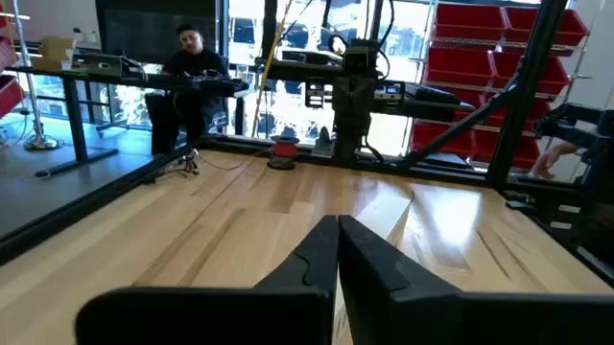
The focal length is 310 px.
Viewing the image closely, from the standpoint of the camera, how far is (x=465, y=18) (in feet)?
8.287

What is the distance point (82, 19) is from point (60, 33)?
0.963 feet

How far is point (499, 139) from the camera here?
73.8 centimetres

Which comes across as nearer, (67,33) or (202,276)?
(202,276)

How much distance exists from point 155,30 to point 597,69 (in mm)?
3995

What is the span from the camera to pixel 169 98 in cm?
265.9

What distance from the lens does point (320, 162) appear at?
0.784 metres

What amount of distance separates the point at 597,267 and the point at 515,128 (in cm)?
35.1

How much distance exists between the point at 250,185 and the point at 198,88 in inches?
72.76

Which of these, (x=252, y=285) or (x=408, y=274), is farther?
(x=252, y=285)

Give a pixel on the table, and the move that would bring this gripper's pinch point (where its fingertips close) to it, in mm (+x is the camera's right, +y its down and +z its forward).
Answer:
[278,216], offset (-61, 46, 402)

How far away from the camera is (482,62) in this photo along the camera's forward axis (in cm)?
272.4

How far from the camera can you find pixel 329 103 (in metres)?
0.592

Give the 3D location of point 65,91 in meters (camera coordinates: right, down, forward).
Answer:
(-2.164, -0.756, 2.724)

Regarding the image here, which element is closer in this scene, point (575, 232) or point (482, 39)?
point (575, 232)

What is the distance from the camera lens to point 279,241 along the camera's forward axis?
441mm

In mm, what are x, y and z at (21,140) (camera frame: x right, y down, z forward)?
(-3069, -387, 3274)

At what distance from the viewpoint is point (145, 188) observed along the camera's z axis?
21.82 inches
